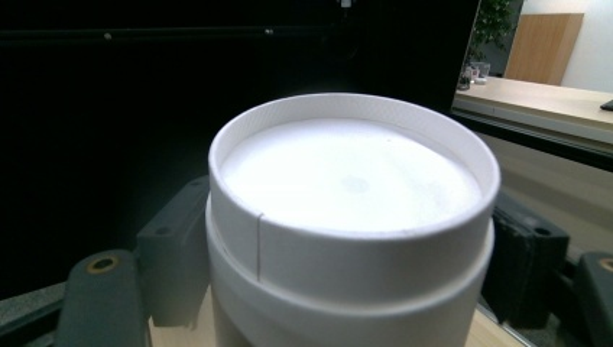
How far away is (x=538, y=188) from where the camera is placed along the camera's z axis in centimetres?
125.1

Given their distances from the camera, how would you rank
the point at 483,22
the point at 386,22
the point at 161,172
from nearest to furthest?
the point at 386,22 < the point at 161,172 < the point at 483,22

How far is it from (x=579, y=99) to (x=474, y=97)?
410 mm

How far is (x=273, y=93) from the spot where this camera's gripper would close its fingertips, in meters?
1.139

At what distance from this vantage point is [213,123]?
1.163 meters

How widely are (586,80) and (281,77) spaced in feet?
11.549

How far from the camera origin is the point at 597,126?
1016mm

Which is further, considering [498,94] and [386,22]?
[498,94]

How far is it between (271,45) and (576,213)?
4.251 ft

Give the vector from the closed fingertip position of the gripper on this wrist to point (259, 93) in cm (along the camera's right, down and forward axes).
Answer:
(-18.2, -31.3, 107.0)

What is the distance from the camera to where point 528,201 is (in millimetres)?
1295

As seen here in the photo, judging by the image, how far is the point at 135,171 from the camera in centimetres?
111.7

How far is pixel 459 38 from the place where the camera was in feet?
3.494

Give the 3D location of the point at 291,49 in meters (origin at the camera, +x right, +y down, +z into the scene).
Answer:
(-0.052, -0.465, 1.172)

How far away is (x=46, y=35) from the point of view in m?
0.886

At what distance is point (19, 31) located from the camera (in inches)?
34.15

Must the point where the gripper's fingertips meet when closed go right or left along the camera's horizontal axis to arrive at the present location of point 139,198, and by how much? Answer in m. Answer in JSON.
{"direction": "left", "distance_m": 0.626}

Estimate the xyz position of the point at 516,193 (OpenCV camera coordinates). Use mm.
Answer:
(899, 81, 1324)

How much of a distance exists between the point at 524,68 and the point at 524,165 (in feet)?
8.983

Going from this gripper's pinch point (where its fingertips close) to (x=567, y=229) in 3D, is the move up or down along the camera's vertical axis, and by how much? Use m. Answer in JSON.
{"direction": "down", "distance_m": 0.205}

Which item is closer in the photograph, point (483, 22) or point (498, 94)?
point (498, 94)

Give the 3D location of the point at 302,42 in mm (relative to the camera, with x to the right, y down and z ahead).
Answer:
(-9, -494, 1176)

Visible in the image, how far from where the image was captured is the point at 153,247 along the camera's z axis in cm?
6.9

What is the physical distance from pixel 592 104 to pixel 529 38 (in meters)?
2.626

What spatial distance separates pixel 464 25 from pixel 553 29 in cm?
291.4

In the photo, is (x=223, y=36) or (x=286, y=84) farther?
(x=286, y=84)

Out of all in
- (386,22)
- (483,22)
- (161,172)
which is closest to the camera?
(386,22)
